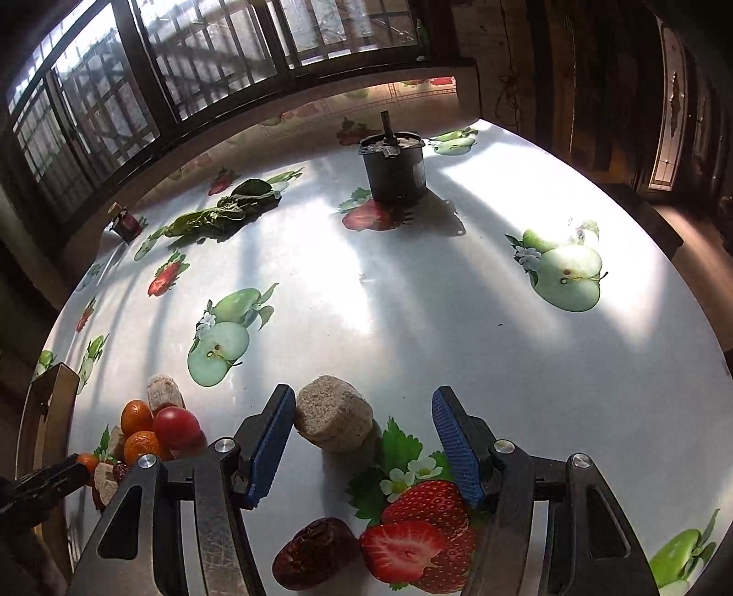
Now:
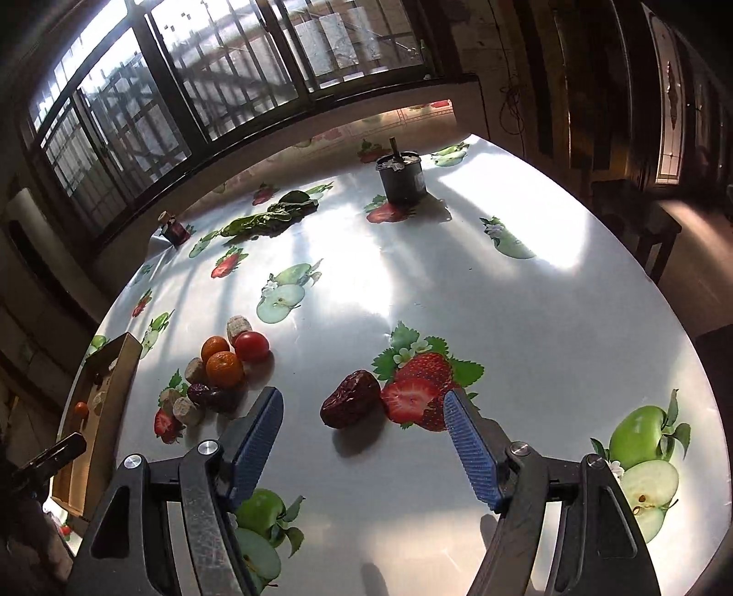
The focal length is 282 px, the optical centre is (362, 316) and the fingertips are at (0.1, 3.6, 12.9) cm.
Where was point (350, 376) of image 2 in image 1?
[315, 527]
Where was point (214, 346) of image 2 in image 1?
[133, 419]
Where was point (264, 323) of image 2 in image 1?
[196, 384]
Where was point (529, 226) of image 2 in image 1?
[578, 257]
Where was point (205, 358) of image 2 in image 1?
[125, 434]
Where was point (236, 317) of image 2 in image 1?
[157, 378]
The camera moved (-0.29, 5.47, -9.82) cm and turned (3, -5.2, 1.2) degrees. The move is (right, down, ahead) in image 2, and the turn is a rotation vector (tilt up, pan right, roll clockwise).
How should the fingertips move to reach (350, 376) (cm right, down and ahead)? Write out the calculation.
Match in image 1: (315, 527)
Lens distortion: too large to triangulate
Estimated depth ~ 18.6 cm
Right of the camera = (x - centre x) * depth / focal length = (350 - 362) * 18.6 / 282 = -0.8 cm
Down from the camera = (y - centre y) * depth / focal length = (376 - 316) * 18.6 / 282 = 4.0 cm
Offset = (right, down, depth) - fingertips = (-0.8, 4.0, 18.6) - (0.1, 3.6, 12.9) = (-0.9, 0.4, 5.7) cm
Between the fingers? no
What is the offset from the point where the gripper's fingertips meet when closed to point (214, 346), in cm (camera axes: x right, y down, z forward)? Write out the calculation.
Match in image 1: (133, 419)
Lens distortion: too large to triangulate
Estimated depth ~ 24.9 cm
Right of the camera ~ -14.6 cm
Down from the camera ~ 3.0 cm
Offset = (right, down, depth) - fingertips = (-14.6, 3.0, 24.9) - (0.1, 3.6, 12.9) = (-14.7, -0.6, 12.0) cm
Between the fingers? no
